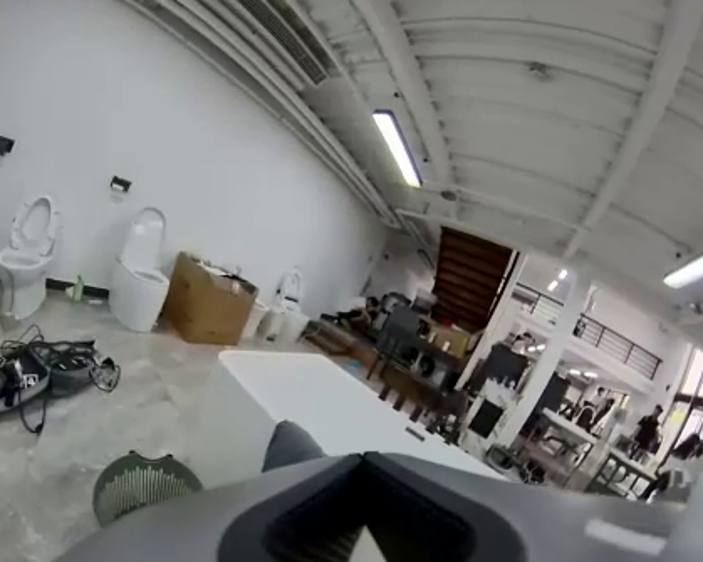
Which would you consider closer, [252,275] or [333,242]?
[252,275]

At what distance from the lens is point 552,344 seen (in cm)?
266.1

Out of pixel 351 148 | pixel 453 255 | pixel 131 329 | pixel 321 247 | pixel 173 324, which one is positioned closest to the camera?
pixel 131 329

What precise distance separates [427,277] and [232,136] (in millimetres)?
4911

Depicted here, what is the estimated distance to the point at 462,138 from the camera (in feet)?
7.788

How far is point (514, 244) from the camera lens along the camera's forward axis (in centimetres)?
328.6

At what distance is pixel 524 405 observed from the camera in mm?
2552

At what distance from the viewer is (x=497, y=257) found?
157.30 inches

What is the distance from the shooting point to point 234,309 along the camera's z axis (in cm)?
222.9

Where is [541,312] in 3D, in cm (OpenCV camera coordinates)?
(391.8, 51.3, 449.9)

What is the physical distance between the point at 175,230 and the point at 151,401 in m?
1.775

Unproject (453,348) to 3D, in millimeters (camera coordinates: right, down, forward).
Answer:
(1441, 905, 3299)

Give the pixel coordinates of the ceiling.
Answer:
[532, 41]

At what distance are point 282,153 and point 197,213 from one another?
1.237 metres

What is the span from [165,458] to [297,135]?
10.885 feet

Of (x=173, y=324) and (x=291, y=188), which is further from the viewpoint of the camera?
(x=291, y=188)

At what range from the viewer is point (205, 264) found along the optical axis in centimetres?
223.7

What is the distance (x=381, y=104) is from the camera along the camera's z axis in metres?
2.402
